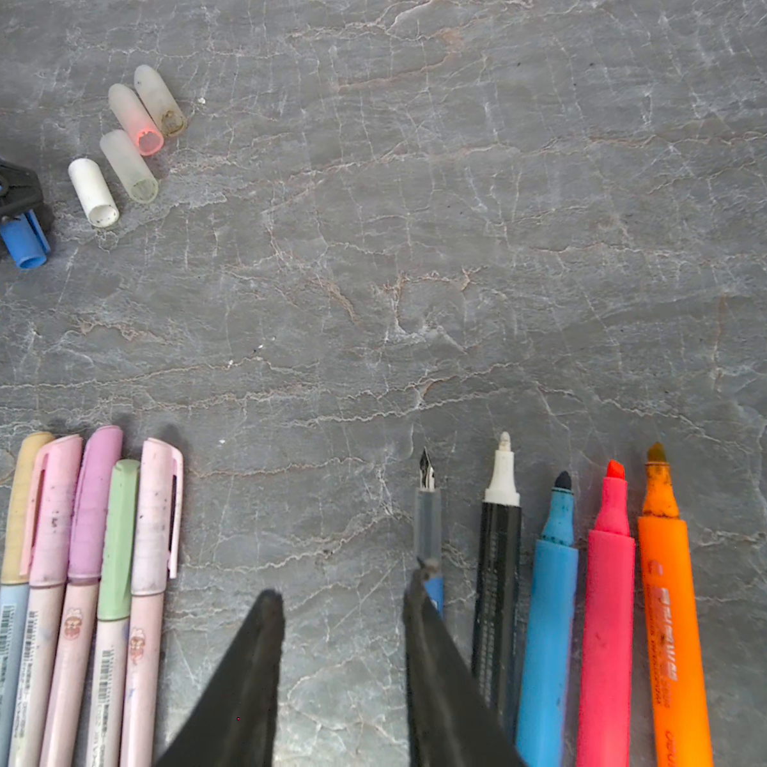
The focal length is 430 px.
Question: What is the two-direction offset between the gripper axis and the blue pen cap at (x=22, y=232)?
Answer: The alignment correction needed for the blue pen cap at (x=22, y=232) in the gripper frame is 149 mm to the left and 52 mm up.

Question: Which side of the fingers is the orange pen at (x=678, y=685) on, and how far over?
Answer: 115 mm to the right to line up with the orange pen.

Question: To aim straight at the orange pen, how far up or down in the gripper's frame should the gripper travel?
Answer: 66 mm down in the wrist view.

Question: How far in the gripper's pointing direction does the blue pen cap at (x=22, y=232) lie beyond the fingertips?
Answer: Approx. 147 mm.

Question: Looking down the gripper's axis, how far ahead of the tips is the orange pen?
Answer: 25 mm forward.

